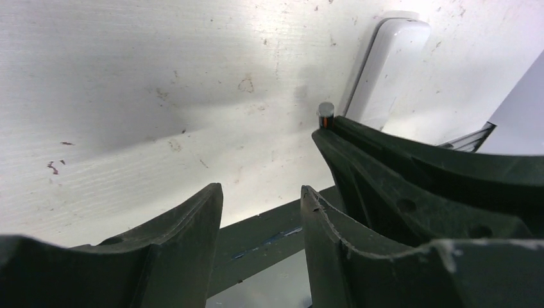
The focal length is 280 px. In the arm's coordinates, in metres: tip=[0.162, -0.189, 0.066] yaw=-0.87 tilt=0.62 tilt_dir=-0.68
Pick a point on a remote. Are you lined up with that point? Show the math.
Remote: pixel (385, 64)
Going straight down, the gripper lands at: (212, 130)
Gap right in the picture: about 0.143 m
Gap up in the picture: about 0.016 m
Picture right, in the arm's axes = (cos(yaw), sin(yaw)) = (cos(-0.87), sin(-0.87)) = (0.645, -0.764)
Picture up, in the arm's axes = (-sin(yaw), cos(yaw)) = (0.764, 0.645)
Move = gap right * picture right + gap up * picture up = 0.143 * (0.645, -0.764) + 0.016 * (0.764, 0.645) = (0.104, -0.099) m
Target = tip + move = (0.162, -0.189) + (0.104, -0.099) = (0.266, -0.288) m
Distance to move = sqrt(0.104^2 + (-0.099)^2) = 0.144 m
Lined up (within 0.02 m)? 0.144 >= 0.02, so no
